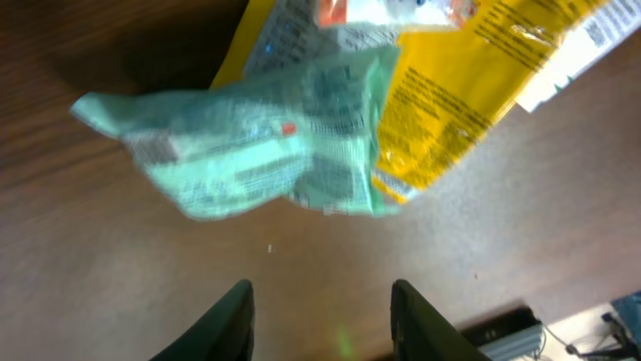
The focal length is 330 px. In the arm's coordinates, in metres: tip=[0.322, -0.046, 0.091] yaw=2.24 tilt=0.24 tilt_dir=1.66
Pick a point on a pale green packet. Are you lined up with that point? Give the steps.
Pale green packet: pixel (256, 140)
Going straight down, the gripper lands at: (290, 185)
Offset right in the image ≈ -0.012 m
Offset up in the image ≈ 0.026 m
Image right, in the arm's axes = (cos(yaw), sin(yaw)) = (cos(2.24), sin(2.24)) = (-0.620, 0.784)
Image up, in the arm's axes = (-sin(yaw), cos(yaw)) = (-0.784, -0.620)
Move = offset right × image right + offset up × image up = -0.012 × (-0.620, 0.784) + 0.026 × (-0.784, -0.620) = (-0.013, -0.026) m
New position = tip + move = (0.322, -0.046) + (-0.013, -0.026) = (0.309, -0.072) m
Length of the move = √((-0.013)² + (-0.026)²) = 0.029 m
Lined up (within 0.02 m)? 0.029 ≥ 0.02, so no
